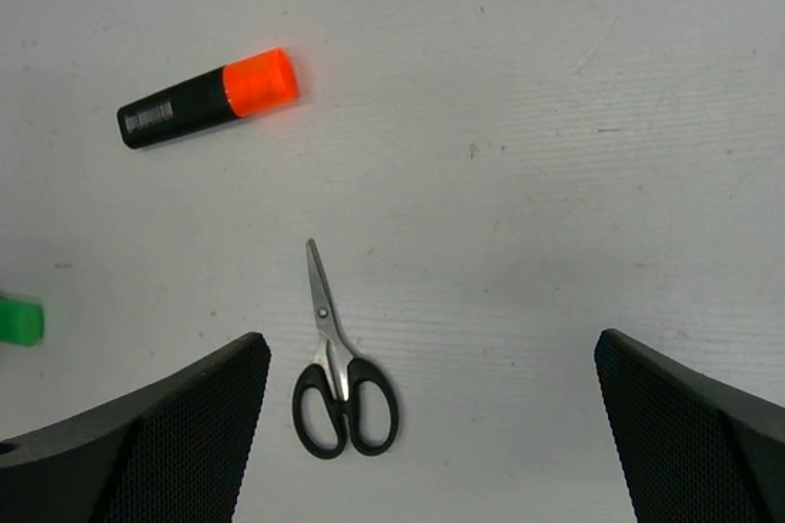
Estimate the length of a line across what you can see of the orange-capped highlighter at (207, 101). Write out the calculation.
Actual span: about 2.5 cm
Edge pixels: (198, 76), (215, 124)
Apparent span = sqrt((215 - 198)^2 + (124 - 76)^2) = 51 px
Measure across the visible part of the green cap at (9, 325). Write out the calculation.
Actual span: about 2.6 cm
Edge pixels: (7, 342), (14, 300)
Apparent span = sqrt((14 - 7)^2 + (342 - 300)^2) = 43 px
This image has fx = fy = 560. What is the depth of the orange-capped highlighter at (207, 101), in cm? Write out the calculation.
Depth = focal length * actual span / apparent span = 560 * 2.5 / 51 = 27.5 cm
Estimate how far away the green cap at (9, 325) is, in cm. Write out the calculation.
Depth = focal length * actual span / apparent span = 560 * 2.6 / 43 = 33.9 cm
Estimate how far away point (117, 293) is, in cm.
32.9
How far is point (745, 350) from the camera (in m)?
0.249
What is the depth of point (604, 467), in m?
0.270
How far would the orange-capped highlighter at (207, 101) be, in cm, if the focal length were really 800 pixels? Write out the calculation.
Depth = focal length * actual span / apparent span = 800 * 2.5 / 51 = 39.2 cm
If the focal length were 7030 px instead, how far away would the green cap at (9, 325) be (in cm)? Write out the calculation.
Depth = focal length * actual span / apparent span = 7030 * 2.6 / 43 = 425.1 cm
